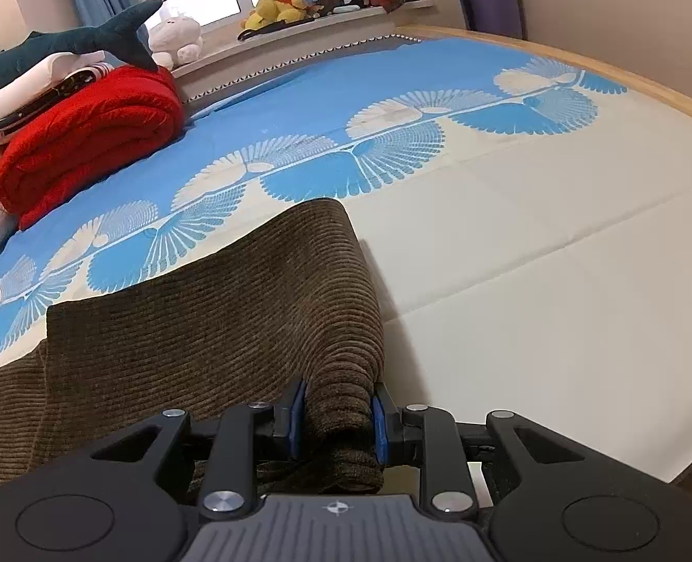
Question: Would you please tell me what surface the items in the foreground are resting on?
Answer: A bed with a patterned sheet

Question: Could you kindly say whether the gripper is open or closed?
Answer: Partly open, with fabric between its fingers

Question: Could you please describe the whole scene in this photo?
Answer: A gripper at the bottom of the view has ribbed brown fabric, which looks like corduroy pants, between its fingers. The fabric lies on a bed covered with a blue and off-white sheet with a fan-like pattern. Behind it are a folded red bundle, a dark teal plush toy and more soft toys near a window.

Question: Depth reading at the spot at pixel <379, 127>, in inches? Roughly is fine. Answer in a sentence.
Answer: The spot at pixel <379, 127> is at a depth of 23 inches.

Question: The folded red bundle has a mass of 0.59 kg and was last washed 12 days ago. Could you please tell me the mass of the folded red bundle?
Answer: The folded red bundle has a mass of 0.59 kg.

Question: As seen in the photo, which lies farther from the camera: the sill located at <327, 22> or the spot at pixel <127, 343>? Answer in a sentence.
Answer: Between the sill located at <327, 22> and the spot at pixel <127, 343>, the object deeper in the scene is the sill located at <327, 22>.

